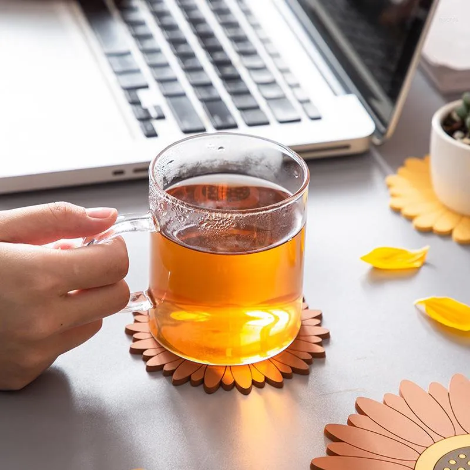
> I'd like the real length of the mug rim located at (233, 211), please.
7.9 cm
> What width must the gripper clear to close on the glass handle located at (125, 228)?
3.9 cm
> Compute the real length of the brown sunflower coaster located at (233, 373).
10.0 cm
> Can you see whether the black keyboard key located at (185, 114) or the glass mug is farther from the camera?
The black keyboard key
